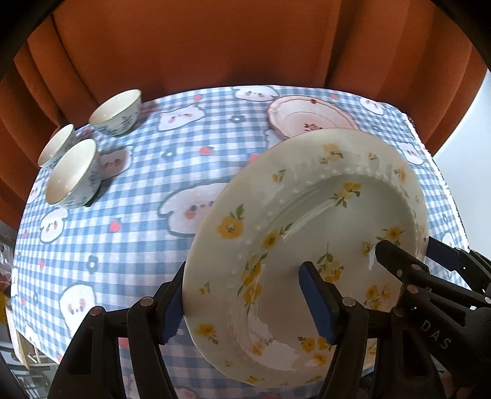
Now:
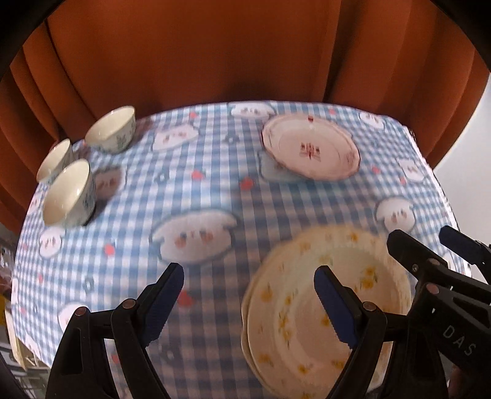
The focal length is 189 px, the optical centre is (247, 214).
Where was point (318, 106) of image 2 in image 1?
[320, 91]
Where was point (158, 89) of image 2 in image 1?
[163, 72]
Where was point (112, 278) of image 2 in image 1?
[118, 255]
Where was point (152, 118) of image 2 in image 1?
[157, 101]
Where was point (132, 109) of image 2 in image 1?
[138, 92]
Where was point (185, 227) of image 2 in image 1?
[195, 199]
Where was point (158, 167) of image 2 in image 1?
[165, 145]
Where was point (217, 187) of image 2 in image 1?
[225, 161]
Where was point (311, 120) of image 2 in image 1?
[313, 102]
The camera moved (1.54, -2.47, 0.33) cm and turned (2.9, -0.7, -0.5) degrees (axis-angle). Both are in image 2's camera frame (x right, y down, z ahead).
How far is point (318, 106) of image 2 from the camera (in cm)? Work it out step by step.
In image 1: (320, 91)
Lens distortion: too large to triangulate
Depth by eye ≈ 37.1 cm
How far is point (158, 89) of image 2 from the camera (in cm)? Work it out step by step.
In image 1: (163, 72)
Lens distortion: too large to triangulate
Depth by eye ≈ 31.5 cm
